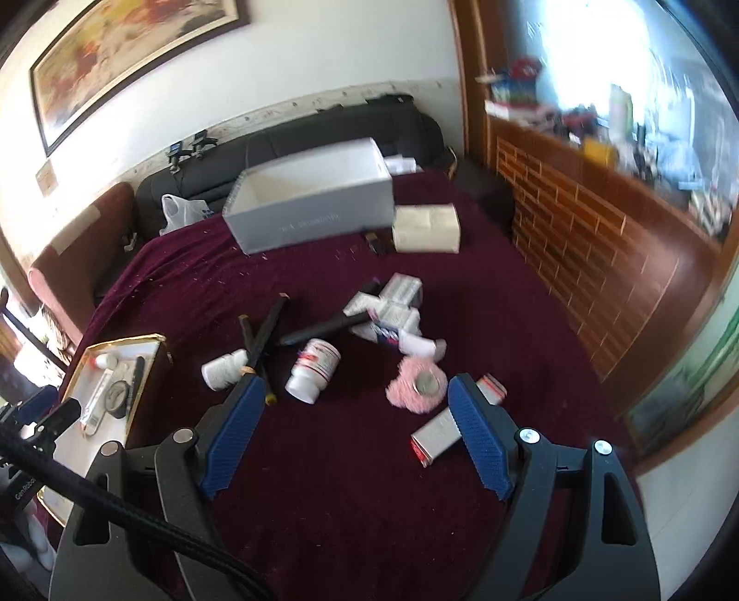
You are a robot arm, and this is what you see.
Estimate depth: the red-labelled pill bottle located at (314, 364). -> 26.9 centimeters
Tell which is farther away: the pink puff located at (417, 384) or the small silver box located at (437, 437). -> The pink puff
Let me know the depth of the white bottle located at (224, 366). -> 29.0 centimeters
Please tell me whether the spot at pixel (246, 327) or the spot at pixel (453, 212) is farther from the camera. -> The spot at pixel (453, 212)
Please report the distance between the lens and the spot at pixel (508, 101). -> 78.5 centimeters
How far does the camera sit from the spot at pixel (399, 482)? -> 20.5 centimeters
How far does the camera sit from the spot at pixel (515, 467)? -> 6.0 centimeters
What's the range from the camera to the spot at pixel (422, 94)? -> 134.0 centimeters
